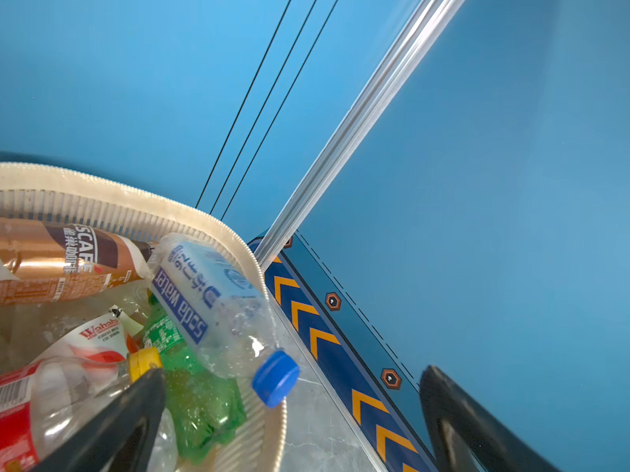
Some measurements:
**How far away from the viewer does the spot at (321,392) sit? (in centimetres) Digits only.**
59.0

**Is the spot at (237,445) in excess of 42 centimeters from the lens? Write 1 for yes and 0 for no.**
0

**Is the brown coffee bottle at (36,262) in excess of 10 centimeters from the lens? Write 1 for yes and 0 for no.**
1

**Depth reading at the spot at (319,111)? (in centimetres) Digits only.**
48.9

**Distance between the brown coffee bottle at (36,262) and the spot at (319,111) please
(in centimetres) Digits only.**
44.4

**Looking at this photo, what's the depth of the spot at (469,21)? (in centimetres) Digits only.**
46.3

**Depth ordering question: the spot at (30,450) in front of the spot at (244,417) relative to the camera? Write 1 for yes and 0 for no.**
1

